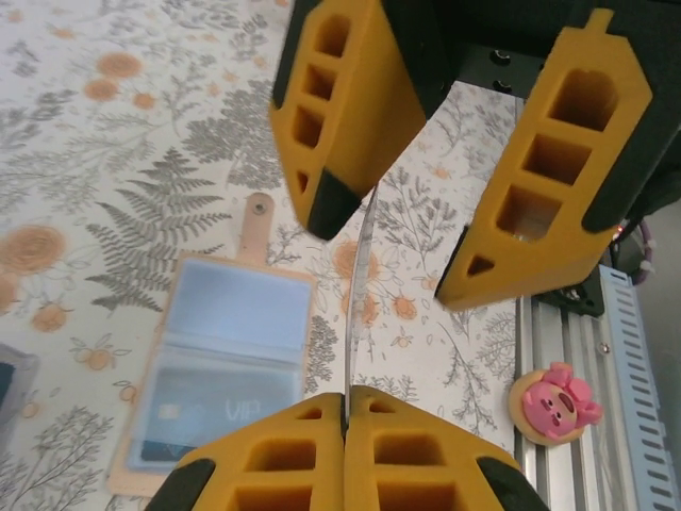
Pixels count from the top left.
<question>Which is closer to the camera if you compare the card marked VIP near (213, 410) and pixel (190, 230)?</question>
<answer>The card marked VIP near (213, 410) is in front.</answer>
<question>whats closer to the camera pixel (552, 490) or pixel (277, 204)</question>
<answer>Pixel (552, 490) is closer.</answer>
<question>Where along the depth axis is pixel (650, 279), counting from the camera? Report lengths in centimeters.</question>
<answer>Somewhere near 43.4cm.</answer>
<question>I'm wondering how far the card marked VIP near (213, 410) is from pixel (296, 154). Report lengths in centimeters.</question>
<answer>About 20.0cm apart.</answer>
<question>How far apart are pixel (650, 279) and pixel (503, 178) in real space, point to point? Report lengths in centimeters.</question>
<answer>Around 45.7cm.</answer>
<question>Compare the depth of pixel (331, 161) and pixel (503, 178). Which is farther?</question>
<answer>The more distant is pixel (331, 161).</answer>
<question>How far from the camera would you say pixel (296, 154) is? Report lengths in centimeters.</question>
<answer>Close to 11.4cm.</answer>
